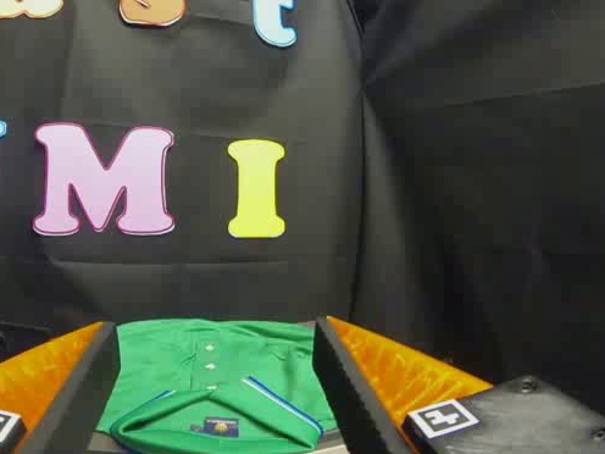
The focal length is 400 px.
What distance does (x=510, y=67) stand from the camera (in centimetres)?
68.7

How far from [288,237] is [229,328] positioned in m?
0.60

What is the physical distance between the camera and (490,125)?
2.519 ft

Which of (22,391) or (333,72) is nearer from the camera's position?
(22,391)

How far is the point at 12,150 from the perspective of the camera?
75.3 cm

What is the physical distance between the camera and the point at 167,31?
0.92 metres

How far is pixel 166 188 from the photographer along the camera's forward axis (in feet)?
3.11

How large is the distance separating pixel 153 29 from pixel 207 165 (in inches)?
18.31

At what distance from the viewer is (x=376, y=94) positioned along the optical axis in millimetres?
1046

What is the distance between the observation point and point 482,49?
73.2 cm

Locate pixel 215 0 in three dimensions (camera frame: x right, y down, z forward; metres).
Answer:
(-0.232, -0.759, 0.976)

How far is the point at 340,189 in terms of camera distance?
1130 mm

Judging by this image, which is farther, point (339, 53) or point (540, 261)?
point (339, 53)

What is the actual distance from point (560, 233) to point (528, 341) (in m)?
0.26

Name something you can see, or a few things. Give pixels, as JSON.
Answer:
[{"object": "folded green shirt", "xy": [216, 391]}]

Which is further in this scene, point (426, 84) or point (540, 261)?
point (426, 84)

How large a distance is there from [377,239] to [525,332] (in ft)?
1.64

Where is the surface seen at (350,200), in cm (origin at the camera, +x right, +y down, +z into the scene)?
(13.9, -8.2, 113.9)
